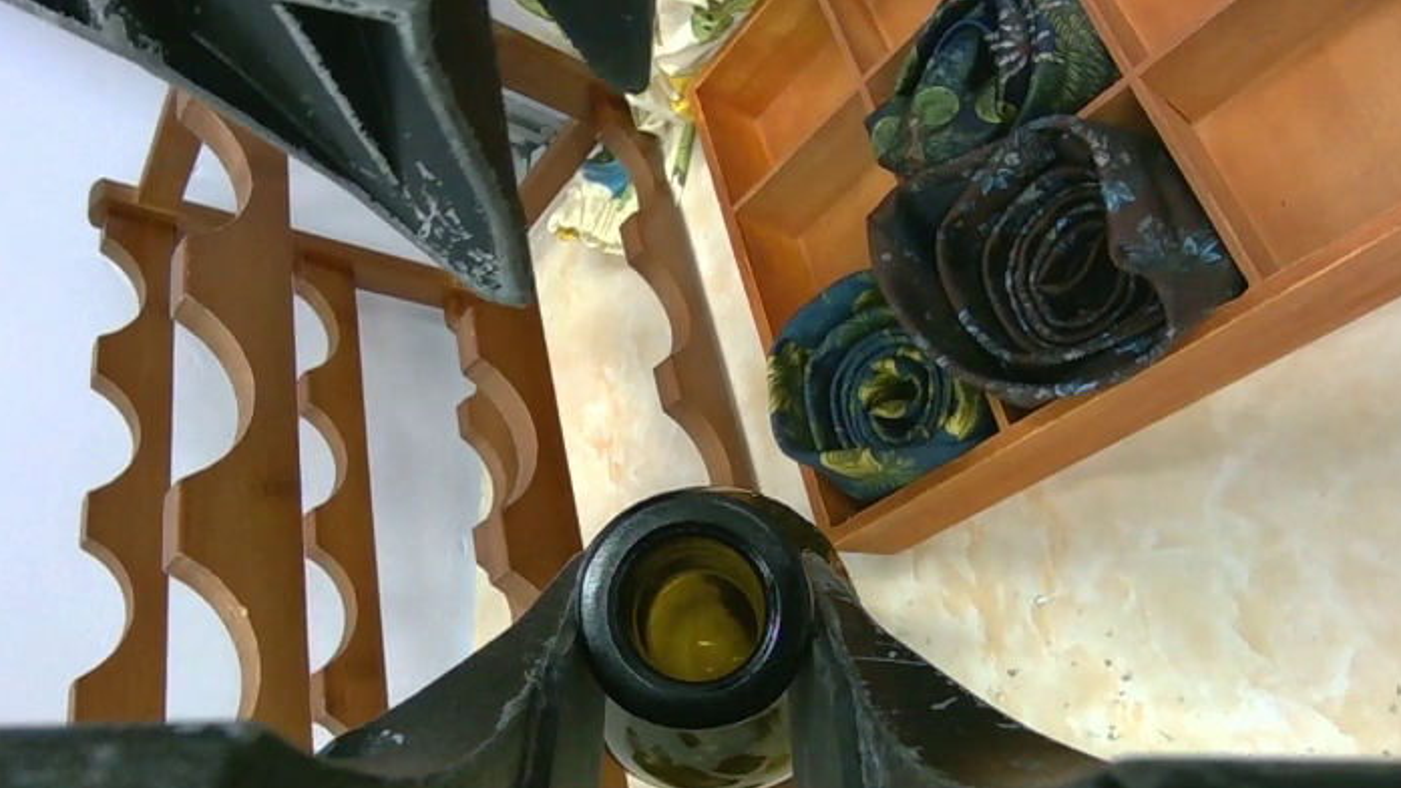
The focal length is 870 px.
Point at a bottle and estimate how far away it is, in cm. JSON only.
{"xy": [694, 583], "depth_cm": 12.3}
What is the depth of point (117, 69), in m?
0.558
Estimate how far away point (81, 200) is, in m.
0.540
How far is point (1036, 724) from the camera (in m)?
0.322
